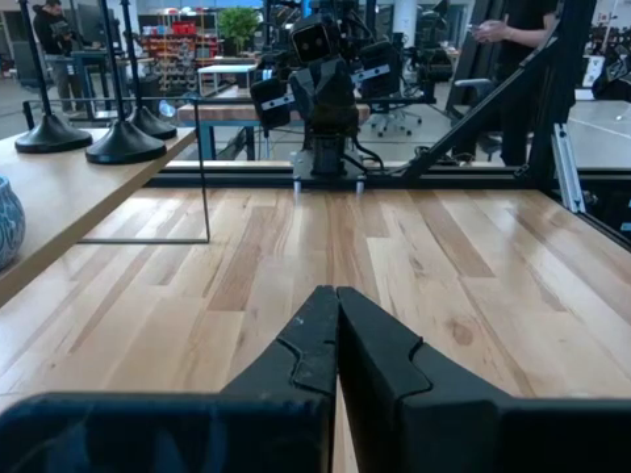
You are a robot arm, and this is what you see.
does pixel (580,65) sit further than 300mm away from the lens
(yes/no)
yes

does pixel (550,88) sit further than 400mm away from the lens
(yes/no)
yes

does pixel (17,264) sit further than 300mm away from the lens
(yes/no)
no

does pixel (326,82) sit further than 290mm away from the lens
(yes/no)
yes

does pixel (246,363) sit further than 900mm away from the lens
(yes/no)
no

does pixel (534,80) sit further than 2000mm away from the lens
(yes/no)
no

